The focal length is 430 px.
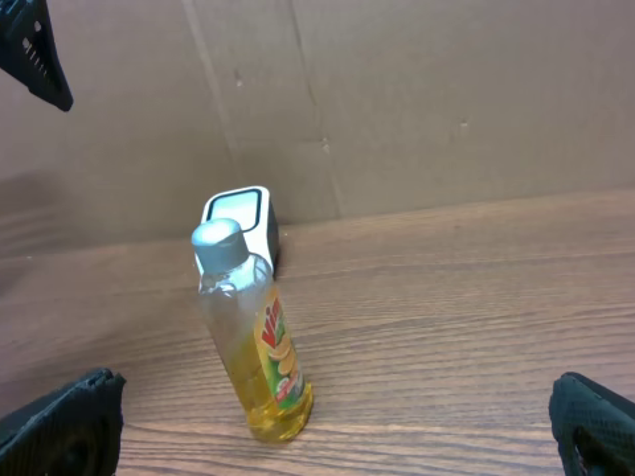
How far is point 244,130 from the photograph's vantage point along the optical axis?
63.1 cm

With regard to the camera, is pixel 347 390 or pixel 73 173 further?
pixel 73 173

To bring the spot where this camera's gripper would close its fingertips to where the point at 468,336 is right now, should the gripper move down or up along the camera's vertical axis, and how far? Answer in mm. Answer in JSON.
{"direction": "down", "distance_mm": 51}

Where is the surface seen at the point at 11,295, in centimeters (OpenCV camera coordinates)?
(-46.8, 8.8, 68.6)

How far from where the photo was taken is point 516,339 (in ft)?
1.13

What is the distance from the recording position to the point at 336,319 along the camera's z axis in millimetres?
432

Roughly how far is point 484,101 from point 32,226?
0.81m

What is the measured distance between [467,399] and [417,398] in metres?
0.04

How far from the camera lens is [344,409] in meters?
0.33

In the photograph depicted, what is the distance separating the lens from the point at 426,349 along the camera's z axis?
1.184 feet

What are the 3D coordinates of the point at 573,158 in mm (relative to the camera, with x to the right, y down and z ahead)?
(332, -104, 532)

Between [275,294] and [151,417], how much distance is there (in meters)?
0.18

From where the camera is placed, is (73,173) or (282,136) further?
(73,173)

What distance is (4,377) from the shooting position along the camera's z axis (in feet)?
1.57

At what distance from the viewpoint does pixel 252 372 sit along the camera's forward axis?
28.7cm

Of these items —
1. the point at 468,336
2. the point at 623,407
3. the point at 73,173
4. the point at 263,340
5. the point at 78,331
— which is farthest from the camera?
the point at 73,173

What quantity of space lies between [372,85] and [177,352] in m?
0.40

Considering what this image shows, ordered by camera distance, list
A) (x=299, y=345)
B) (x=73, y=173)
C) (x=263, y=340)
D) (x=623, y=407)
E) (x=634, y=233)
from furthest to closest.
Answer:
(x=73, y=173) → (x=634, y=233) → (x=299, y=345) → (x=263, y=340) → (x=623, y=407)

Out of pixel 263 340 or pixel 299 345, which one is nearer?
pixel 263 340

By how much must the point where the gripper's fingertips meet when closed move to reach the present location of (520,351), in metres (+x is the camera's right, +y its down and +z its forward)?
(0.156, 0.056, 0.237)

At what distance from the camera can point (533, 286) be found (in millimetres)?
399

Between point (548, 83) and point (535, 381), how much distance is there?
37.4 cm

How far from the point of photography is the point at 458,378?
32.3 cm

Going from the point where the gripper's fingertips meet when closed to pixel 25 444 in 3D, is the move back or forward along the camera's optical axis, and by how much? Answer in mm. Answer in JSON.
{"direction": "back", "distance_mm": 25}

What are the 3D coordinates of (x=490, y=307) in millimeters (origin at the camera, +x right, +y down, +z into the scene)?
(161, 65, 388)

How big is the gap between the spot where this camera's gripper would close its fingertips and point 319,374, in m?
0.28

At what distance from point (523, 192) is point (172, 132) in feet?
1.70
